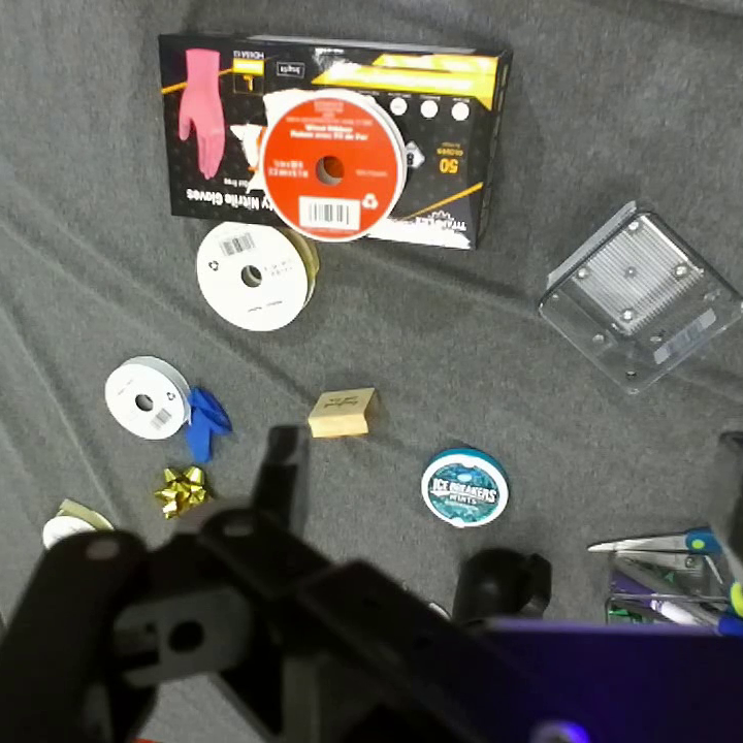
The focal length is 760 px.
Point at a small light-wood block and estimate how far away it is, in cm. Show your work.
Position in the image: (338, 419)
Endpoints: (309, 415), (370, 411)
Span in the image = √((370 − 309)² + (415 − 411)²) = 61 px
True span ≈ 5.6 cm
Distance = focal length × true span / span in the image = 760 × 5.6 / 61 = 69.8 cm
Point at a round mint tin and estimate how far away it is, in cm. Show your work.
Position in the image: (462, 488)
Endpoints: (428, 467), (503, 508)
Span in the image = √((503 − 428)² + (508 − 467)²) = 85 px
True span ≈ 7.8 cm
Distance = focal length × true span / span in the image = 760 × 7.8 / 85 = 69.7 cm
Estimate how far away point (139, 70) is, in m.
0.607
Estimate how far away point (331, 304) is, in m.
0.663
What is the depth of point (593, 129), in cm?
54.6
